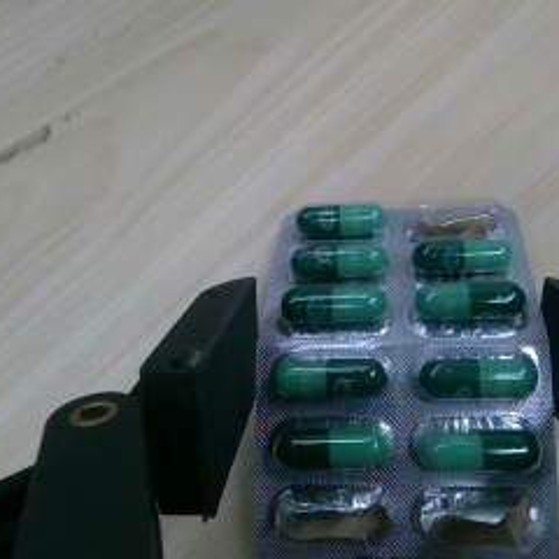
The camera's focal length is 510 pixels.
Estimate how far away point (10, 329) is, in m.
0.128
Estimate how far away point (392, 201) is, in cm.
13.7
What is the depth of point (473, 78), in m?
0.153
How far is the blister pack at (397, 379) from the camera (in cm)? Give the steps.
Real size ≈ 5.0 cm
Opposite edges: (257, 379), (548, 379)
Size in the image = 548 - 257 = 291 px
Distance from the camera = focal length · real size / size in the image = 510 · 5.0 / 291 = 8.8 cm
